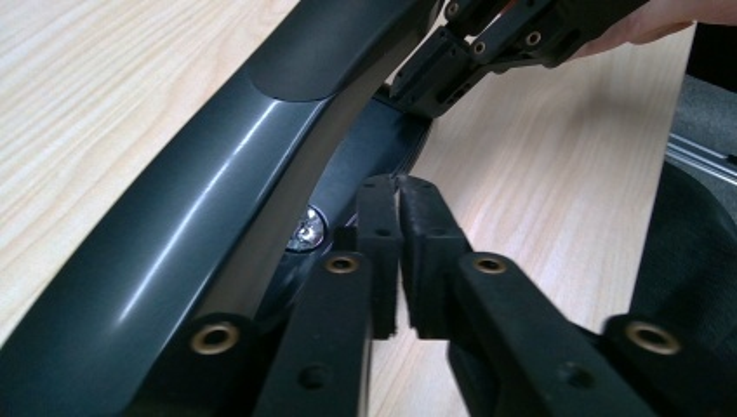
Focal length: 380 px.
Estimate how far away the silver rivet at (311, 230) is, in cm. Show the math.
True size ≈ 1.8 cm
Edges: (300, 250), (321, 214)
Size in pixels = sqrt((321 - 300)^2 + (250 - 214)^2) = 42 px
Depth = focal length * true size / size in pixels = 380 * 1.8 / 42 = 16.3 cm
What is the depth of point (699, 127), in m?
1.003
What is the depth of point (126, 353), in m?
0.078
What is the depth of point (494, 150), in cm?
20.9
